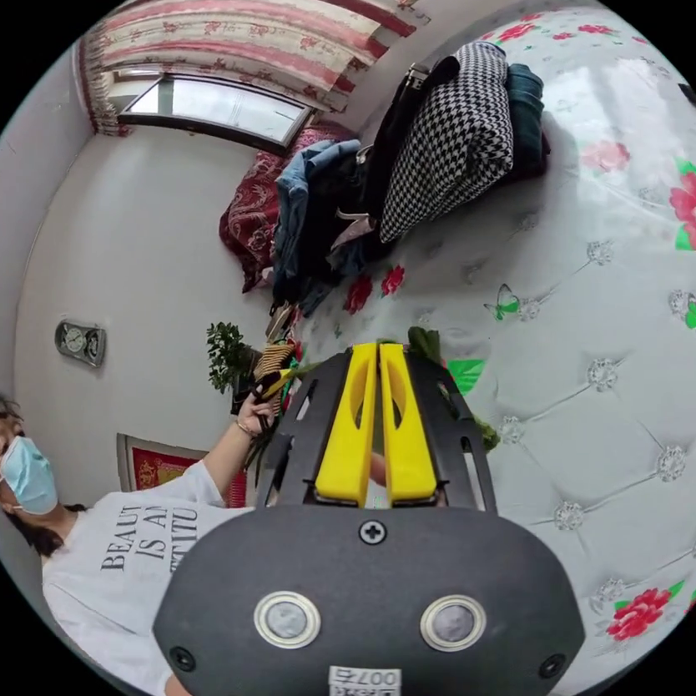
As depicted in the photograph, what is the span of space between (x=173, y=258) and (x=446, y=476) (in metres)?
1.996

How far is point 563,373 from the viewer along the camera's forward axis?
17.9 cm

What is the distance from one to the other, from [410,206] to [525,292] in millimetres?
212

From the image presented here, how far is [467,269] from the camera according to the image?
1.088ft

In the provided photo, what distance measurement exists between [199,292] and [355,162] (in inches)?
59.02

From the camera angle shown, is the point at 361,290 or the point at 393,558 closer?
the point at 393,558

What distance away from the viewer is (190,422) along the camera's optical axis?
151.5cm

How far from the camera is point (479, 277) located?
30.8 cm

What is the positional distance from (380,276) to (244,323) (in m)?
1.379

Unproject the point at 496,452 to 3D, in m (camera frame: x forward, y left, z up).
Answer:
(0.223, -0.170, -0.121)

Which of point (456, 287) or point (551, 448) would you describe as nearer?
point (551, 448)

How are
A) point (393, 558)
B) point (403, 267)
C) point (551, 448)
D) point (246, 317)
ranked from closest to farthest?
point (393, 558) < point (551, 448) < point (403, 267) < point (246, 317)

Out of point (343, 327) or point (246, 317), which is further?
point (246, 317)

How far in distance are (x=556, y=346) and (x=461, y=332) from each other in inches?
5.56

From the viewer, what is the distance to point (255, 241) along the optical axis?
1307 millimetres

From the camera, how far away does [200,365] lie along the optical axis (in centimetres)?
154.3

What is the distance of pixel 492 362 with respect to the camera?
10.28 inches

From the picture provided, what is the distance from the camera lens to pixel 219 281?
1565 millimetres

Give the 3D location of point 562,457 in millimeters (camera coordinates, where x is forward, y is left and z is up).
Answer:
(155, -210, -108)

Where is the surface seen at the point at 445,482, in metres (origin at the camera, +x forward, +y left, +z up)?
(0.059, -0.028, -0.040)

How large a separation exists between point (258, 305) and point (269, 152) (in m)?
1.081

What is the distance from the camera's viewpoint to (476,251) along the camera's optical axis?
322 mm

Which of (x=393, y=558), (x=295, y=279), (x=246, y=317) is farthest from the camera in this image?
(x=246, y=317)
